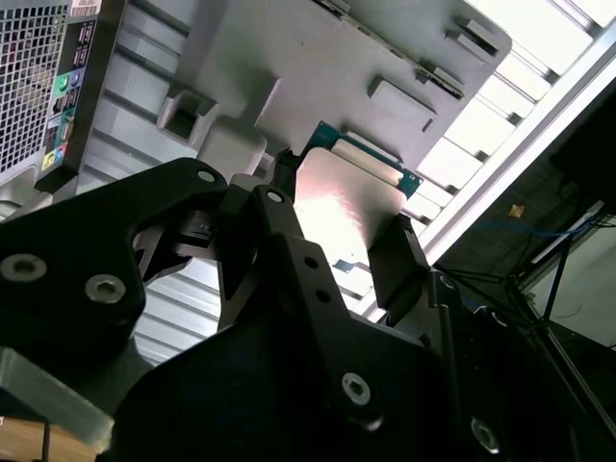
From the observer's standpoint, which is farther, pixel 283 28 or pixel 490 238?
pixel 490 238

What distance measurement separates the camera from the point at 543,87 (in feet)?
1.012

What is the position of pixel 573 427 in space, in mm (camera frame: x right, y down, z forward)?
(58, 44, 83)

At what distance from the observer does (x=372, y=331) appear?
0.086 m

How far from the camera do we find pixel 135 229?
8.0 centimetres

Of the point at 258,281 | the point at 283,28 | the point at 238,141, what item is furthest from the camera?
the point at 283,28

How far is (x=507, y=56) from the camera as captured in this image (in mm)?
295

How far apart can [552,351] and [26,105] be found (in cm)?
130.3

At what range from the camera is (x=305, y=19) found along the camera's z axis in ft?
0.919

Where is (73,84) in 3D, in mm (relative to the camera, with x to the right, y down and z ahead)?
(-179, -111, 288)

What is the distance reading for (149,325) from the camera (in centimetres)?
46.8

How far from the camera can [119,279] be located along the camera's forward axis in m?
0.067

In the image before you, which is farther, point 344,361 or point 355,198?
point 355,198

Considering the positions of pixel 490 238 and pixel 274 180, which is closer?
pixel 274 180

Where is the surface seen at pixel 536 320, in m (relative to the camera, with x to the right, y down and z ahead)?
(0.695, 0.276, 1.144)

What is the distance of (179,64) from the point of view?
0.300m

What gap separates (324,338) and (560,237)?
124.8 cm

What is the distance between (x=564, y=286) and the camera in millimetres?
1284

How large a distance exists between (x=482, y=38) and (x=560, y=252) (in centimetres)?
114.4

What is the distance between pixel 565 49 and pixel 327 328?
1.102ft

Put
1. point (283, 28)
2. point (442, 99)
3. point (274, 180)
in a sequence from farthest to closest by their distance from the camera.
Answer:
point (442, 99)
point (283, 28)
point (274, 180)

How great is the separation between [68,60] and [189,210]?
0.240 metres

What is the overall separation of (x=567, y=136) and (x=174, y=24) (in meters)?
1.248
